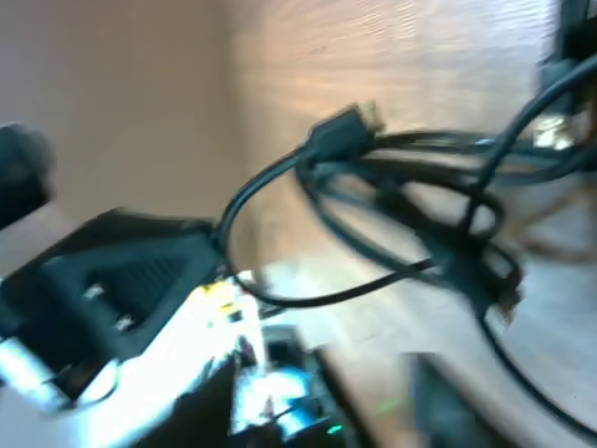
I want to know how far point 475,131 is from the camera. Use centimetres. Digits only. 20.0
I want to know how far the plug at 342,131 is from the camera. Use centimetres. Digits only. 15.3
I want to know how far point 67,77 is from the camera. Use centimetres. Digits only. 74.4
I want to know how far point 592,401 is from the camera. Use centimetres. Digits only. 16.6
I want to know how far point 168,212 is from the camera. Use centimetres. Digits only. 87.1
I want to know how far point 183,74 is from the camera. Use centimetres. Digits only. 79.5
